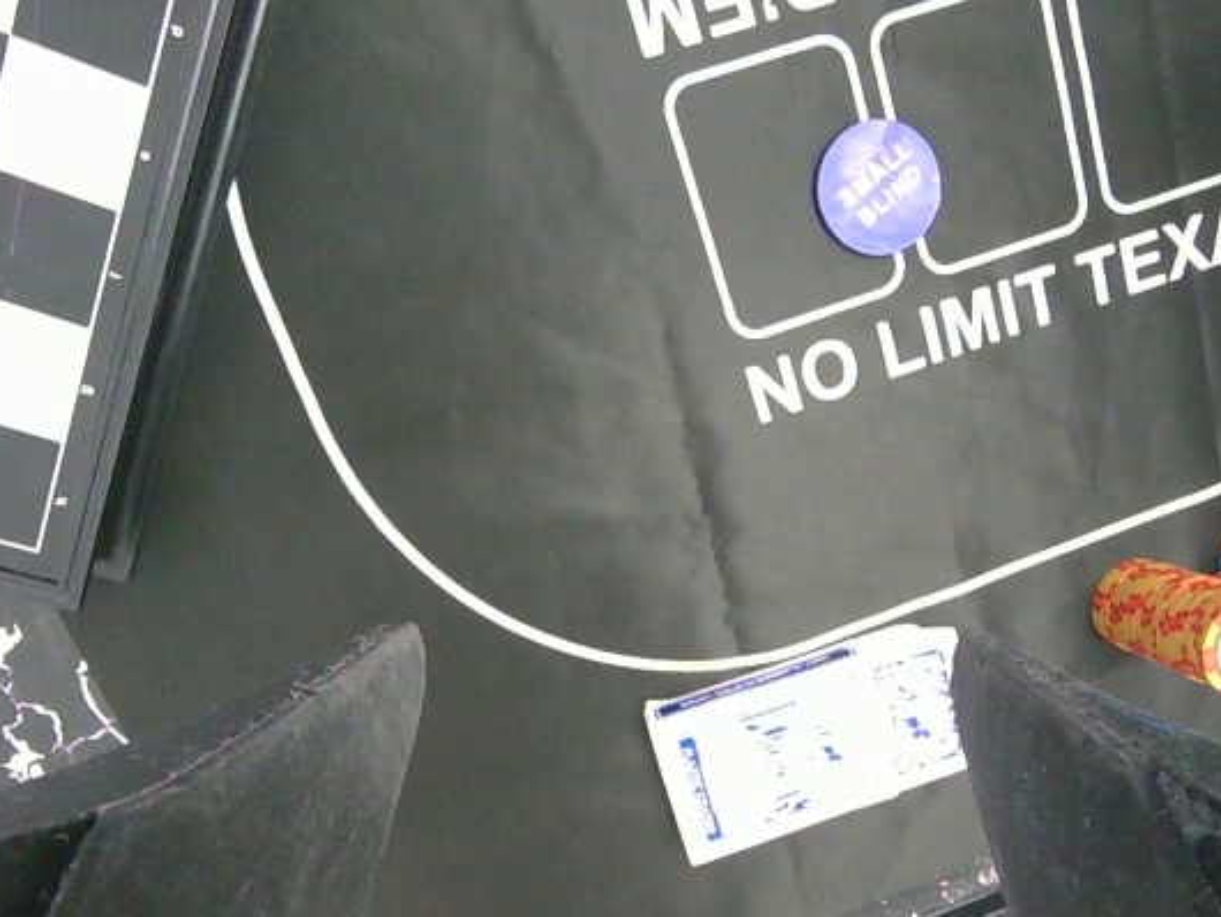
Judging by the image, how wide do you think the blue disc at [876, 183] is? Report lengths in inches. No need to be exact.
2 inches

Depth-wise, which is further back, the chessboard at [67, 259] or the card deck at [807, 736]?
The card deck

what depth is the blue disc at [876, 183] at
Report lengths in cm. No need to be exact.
33 centimetres

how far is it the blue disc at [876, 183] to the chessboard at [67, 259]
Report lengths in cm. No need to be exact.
26 centimetres

